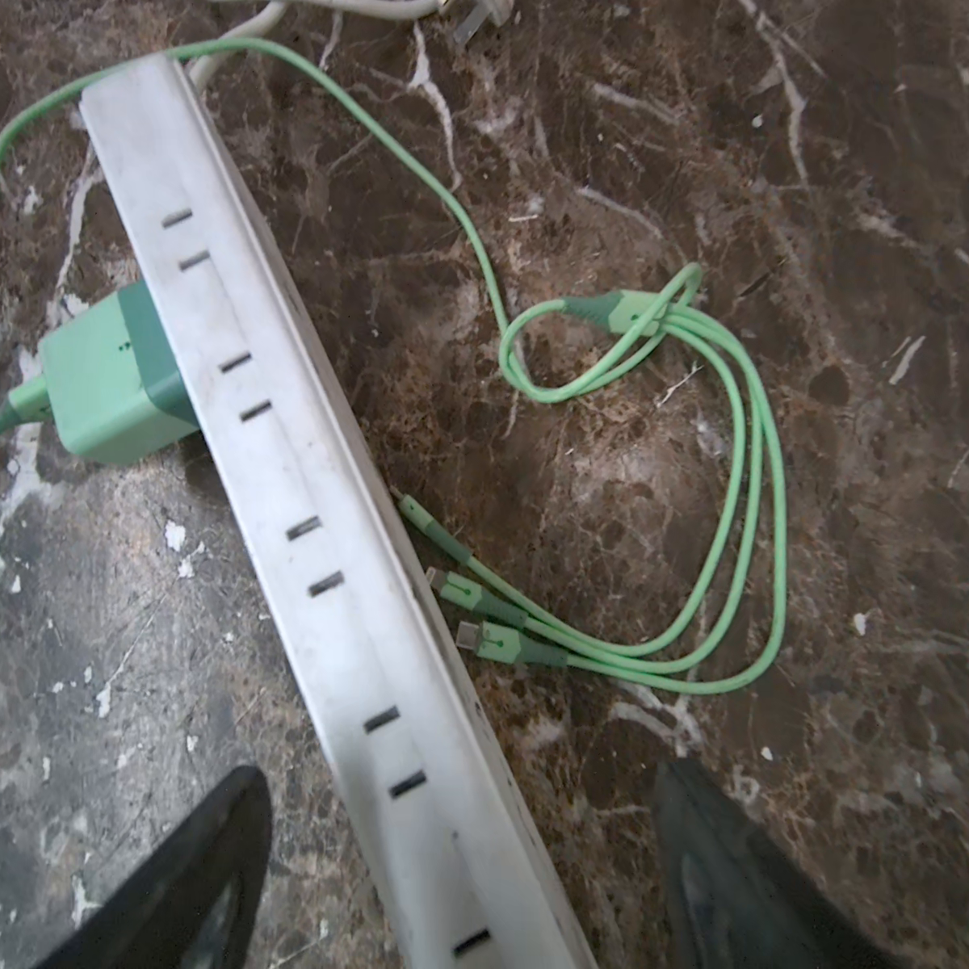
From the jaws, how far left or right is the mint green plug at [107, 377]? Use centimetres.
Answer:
left: 11 centimetres
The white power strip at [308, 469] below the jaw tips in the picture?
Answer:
nope
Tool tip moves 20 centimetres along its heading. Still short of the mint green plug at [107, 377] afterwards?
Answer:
nope
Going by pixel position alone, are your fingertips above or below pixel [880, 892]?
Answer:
above
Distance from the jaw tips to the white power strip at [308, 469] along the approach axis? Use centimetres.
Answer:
about 5 centimetres
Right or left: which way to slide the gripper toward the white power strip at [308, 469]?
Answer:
left
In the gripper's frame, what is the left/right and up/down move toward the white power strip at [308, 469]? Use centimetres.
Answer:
left: 4 centimetres, up: 4 centimetres
